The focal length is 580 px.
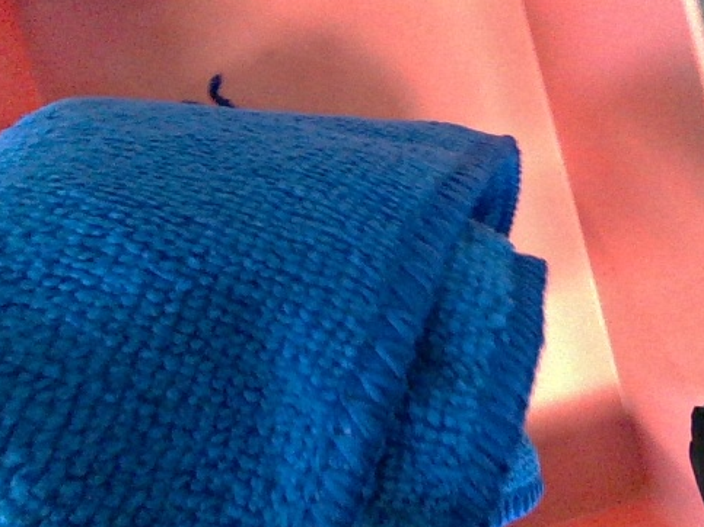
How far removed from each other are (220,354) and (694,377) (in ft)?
0.62

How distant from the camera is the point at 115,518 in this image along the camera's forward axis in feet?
0.21

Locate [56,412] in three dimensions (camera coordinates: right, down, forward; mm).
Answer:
(-33, 17, 67)

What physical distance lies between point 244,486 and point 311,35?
230mm

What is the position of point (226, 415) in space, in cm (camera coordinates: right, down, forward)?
(-1.5, 1.8, 7.0)

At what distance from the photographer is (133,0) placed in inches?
10.26

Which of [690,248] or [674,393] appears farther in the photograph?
[674,393]

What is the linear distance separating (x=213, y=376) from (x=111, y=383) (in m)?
0.01

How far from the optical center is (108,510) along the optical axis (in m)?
0.07

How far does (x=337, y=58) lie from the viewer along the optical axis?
0.846 ft

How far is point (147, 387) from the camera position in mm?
70

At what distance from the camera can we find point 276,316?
7.5 centimetres

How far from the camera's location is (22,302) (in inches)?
2.81

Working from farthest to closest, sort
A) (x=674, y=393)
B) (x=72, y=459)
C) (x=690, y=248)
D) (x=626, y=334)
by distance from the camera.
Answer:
(x=626, y=334)
(x=674, y=393)
(x=690, y=248)
(x=72, y=459)

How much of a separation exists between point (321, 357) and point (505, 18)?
9.21 inches

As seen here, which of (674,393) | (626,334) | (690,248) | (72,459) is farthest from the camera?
(626,334)

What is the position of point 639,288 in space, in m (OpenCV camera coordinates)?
(0.113, 0.010, 0.221)

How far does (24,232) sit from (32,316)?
0.01 metres

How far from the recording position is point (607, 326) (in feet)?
0.83

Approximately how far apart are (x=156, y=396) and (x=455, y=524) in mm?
40

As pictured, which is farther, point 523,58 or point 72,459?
point 523,58

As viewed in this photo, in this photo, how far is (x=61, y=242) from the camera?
7.6 centimetres

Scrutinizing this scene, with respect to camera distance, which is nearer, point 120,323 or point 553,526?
point 120,323
